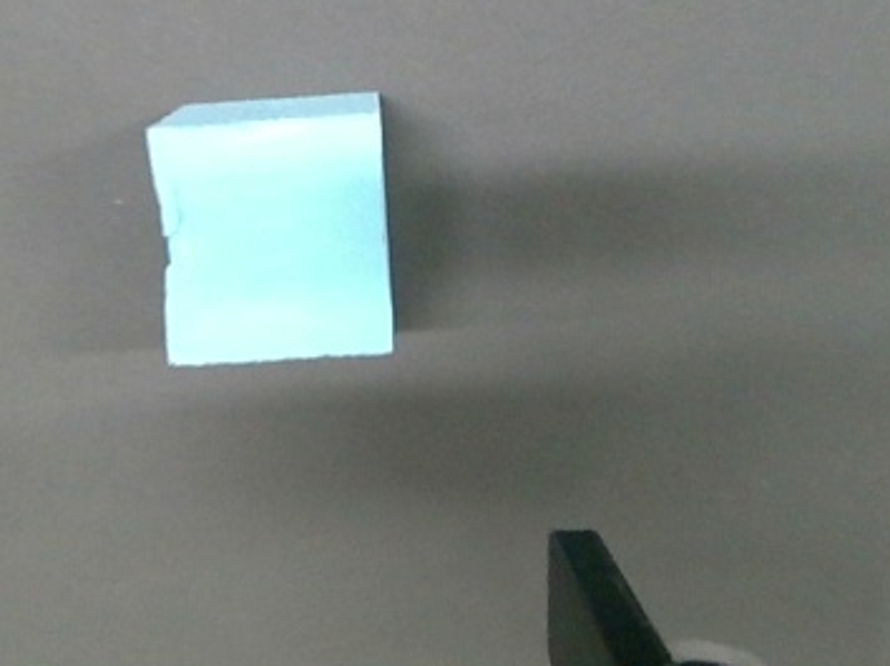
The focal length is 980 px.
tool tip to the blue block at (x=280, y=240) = 9.0 cm.
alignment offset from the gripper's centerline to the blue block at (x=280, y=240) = 0.1 cm left, 5.4 cm up.
